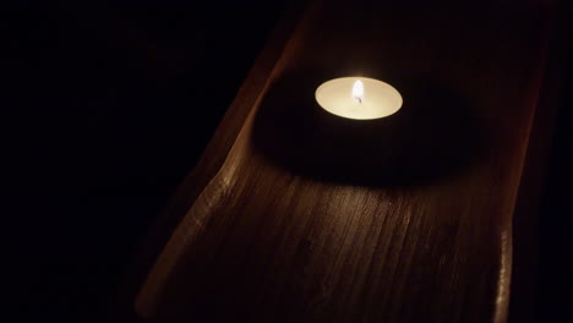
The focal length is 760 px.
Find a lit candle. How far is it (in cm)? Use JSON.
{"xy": [358, 98], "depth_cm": 32.6}
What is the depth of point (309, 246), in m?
0.270
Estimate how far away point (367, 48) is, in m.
0.380
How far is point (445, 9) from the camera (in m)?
0.416
